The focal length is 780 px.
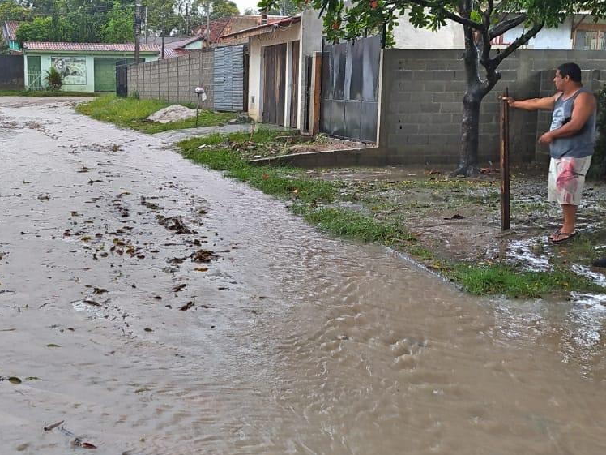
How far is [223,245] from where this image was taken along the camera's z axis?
25.5ft

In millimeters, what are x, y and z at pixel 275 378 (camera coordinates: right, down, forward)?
(-152, 848, 4370)

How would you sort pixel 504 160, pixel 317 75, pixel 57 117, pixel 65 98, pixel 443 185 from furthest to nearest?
pixel 65 98
pixel 57 117
pixel 317 75
pixel 443 185
pixel 504 160

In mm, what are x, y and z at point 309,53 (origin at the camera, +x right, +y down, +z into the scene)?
(152, -4301, 19333)

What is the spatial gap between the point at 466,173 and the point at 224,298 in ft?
26.5

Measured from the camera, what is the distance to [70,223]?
28.4ft

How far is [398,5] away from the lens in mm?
10239

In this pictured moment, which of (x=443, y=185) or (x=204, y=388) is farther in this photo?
(x=443, y=185)

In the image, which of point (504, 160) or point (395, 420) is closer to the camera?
point (395, 420)

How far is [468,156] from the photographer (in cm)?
1318

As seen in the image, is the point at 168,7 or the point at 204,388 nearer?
the point at 204,388

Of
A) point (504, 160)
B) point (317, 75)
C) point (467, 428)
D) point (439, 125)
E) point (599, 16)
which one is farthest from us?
point (317, 75)

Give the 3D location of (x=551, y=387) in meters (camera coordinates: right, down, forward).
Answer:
(1.37, 0.88, 4.26)

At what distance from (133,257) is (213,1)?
62.9 metres

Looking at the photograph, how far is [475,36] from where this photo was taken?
14991mm

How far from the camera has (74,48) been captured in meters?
50.6

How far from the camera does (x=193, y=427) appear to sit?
372 cm

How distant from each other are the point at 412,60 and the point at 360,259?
7720 mm

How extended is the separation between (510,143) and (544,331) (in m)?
9.33

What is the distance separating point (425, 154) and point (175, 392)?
10.9 meters

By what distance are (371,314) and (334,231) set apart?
286 cm

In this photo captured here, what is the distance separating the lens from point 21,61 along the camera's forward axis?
1984 inches

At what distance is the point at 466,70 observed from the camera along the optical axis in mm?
12902
